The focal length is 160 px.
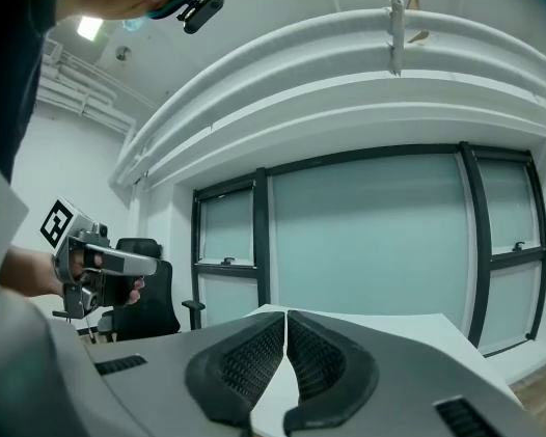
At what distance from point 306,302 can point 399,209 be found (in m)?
1.02

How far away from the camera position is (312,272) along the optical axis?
3.790 feet

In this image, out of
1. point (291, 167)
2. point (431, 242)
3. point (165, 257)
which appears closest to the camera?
point (431, 242)

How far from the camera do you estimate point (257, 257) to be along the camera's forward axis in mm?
1272

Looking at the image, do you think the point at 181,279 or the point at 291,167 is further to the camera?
the point at 181,279

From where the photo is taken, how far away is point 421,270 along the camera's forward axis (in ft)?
2.58

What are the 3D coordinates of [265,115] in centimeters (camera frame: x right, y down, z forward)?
(-6.9, -76.2, 107.2)

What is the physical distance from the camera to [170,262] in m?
1.48

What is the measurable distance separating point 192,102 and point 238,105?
0.32m

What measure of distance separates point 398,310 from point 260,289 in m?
1.10

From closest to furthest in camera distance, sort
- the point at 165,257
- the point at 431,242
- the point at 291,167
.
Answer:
the point at 431,242 → the point at 291,167 → the point at 165,257

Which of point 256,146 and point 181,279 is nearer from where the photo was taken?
point 256,146

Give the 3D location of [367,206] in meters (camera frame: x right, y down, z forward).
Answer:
(0.703, -0.104, 1.046)

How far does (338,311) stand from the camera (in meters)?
1.01

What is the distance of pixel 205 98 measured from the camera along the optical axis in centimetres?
92.5

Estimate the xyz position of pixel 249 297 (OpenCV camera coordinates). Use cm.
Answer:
(-23.1, 73.5, 136.2)

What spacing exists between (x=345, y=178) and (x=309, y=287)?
0.92 m

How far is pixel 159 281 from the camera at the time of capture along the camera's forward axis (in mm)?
1052

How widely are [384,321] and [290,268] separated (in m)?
0.82

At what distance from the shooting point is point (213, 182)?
5.486ft

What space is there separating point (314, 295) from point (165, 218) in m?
1.72

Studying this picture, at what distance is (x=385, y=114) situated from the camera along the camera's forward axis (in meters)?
0.74
